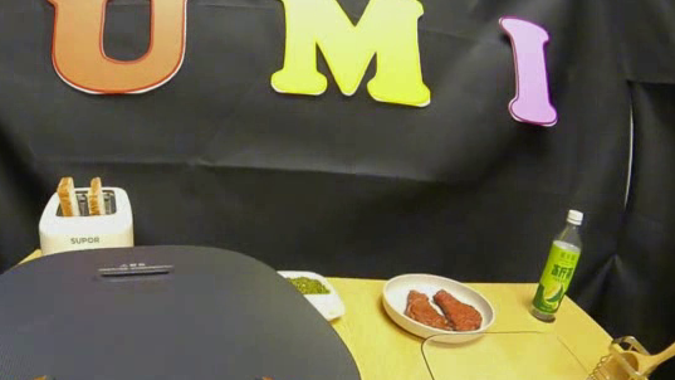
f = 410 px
Depth of the surface at (x=492, y=262) from the viewer in centimeters? Answer in JSON.
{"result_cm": 92.1}
Which has more distance from the camera: the surface at (x=435, y=212) or the surface at (x=326, y=285)? Answer in JSON.
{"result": "surface at (x=435, y=212)"}
Say the depth of the surface at (x=259, y=271). Measure in centimeters. Answer in JSON.
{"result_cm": 27.5}
Checking: how far is the surface at (x=92, y=224) from my camera right now in centimeters? Answer in JSON.
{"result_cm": 40.8}
Distance of the surface at (x=169, y=240) relative to the surface at (x=250, y=59) in centimeters? Answer in JSON.
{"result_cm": 42.5}
What distance separates the surface at (x=92, y=224) from the surface at (x=259, y=271) in centimeters? Answer in JSON.
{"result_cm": 26.9}
